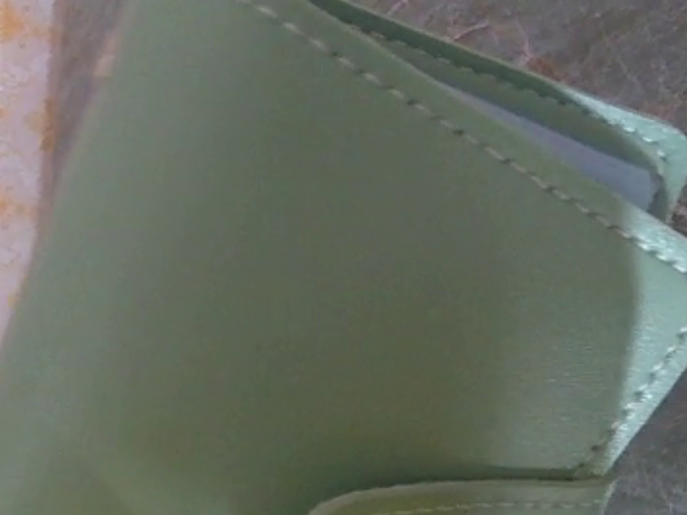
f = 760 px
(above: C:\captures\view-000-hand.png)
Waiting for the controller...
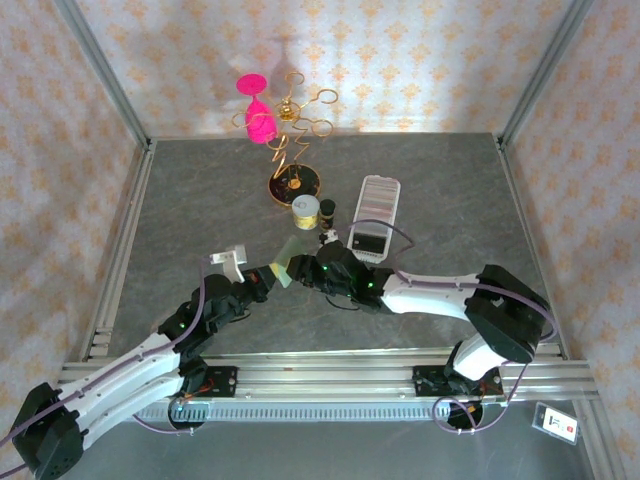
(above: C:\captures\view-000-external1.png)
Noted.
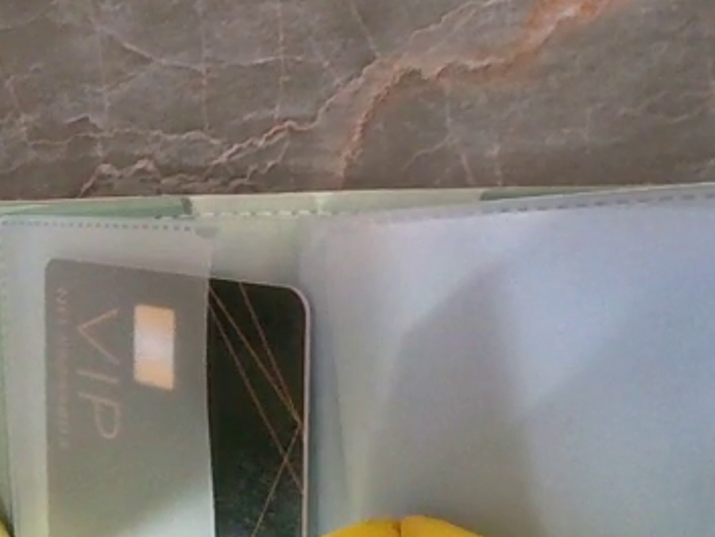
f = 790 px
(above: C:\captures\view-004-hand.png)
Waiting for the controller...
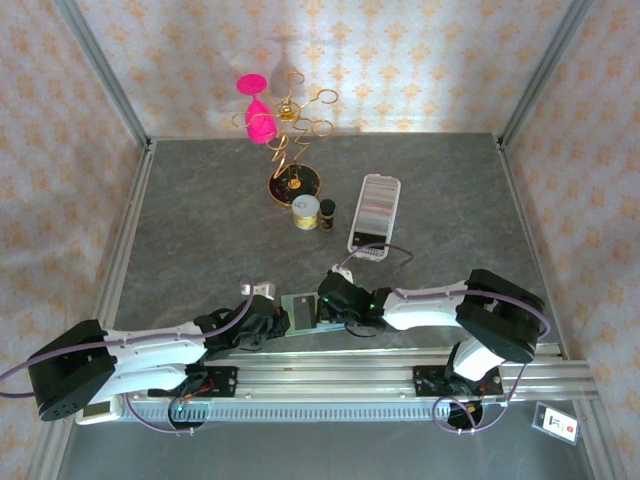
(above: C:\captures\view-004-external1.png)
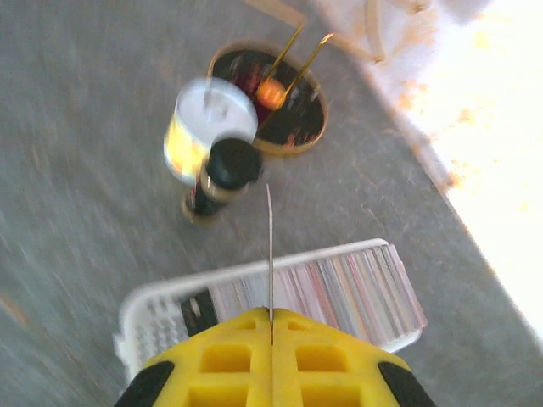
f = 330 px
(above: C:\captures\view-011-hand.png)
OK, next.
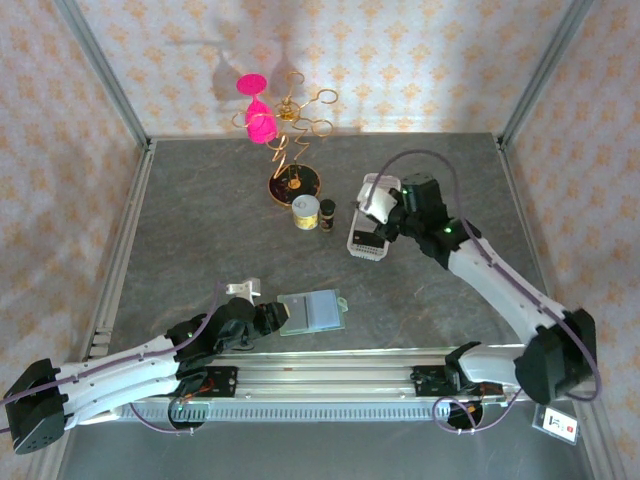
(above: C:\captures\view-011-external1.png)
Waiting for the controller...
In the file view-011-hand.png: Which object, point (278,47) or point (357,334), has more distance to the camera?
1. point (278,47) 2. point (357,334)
1
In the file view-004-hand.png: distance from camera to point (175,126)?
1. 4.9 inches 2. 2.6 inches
1
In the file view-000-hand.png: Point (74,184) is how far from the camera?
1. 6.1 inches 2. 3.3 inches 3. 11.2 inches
2
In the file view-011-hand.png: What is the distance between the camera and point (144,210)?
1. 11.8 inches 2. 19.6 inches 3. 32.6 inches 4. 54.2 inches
1
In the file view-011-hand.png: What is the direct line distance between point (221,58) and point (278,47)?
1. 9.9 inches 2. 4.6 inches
2
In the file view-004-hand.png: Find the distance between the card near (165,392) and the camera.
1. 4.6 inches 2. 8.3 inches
1
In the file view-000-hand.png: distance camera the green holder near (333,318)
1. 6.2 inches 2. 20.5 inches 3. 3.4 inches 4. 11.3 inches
3
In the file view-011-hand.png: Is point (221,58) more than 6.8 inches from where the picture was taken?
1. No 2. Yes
2
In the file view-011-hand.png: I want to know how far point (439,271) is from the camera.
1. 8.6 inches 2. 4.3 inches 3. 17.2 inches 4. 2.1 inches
3
